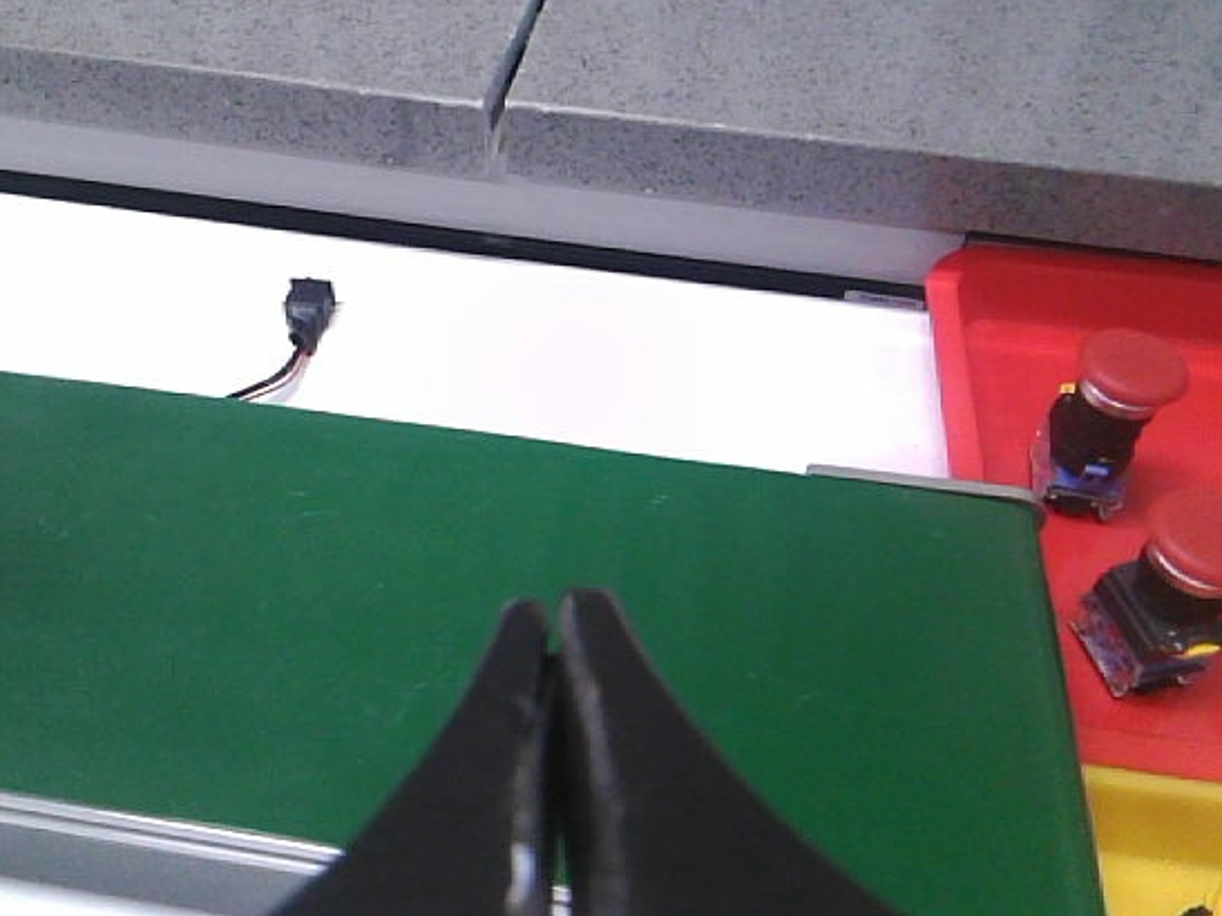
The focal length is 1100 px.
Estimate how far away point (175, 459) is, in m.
0.38
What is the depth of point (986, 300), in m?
0.52
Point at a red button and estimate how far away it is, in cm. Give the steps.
Position in the image: (1207, 537)
Opposite edges: (1207, 490), (1207, 595)
Size in the image = 595 - 490 = 105 px
Physical size ≈ 3.6 cm
Distance = focal length * physical size / size in the image = 1100 * 3.6 / 105 = 37.7 cm
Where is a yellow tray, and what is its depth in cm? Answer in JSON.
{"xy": [1171, 834], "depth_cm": 35.2}
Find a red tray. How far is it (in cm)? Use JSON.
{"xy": [1013, 309], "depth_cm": 52.3}
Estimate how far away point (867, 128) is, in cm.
48.0
